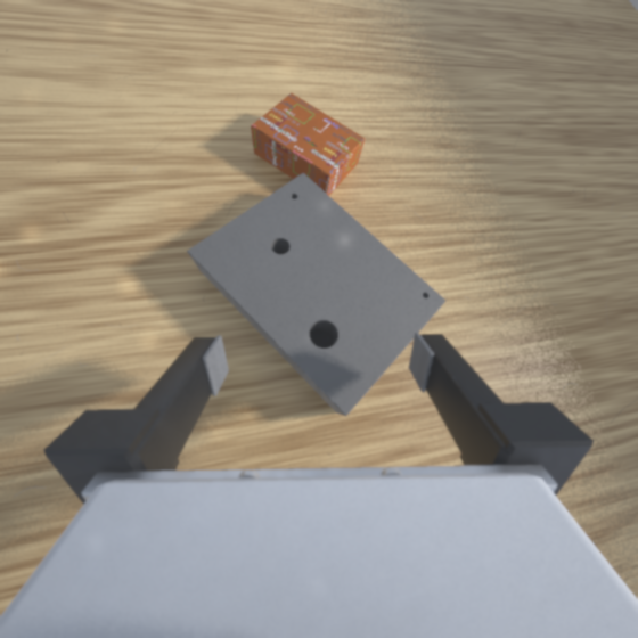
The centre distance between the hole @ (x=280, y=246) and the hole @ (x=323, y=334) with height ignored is 6.3 centimetres.
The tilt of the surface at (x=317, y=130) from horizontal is 0 degrees.
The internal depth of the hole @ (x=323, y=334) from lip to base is 2.3 centimetres.
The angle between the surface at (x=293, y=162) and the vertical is 0 degrees.
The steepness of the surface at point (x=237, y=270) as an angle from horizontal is 0 degrees.
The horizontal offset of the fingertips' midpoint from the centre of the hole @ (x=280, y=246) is 7.4 centimetres.
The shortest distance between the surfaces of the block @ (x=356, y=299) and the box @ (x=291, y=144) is 1.2 centimetres.
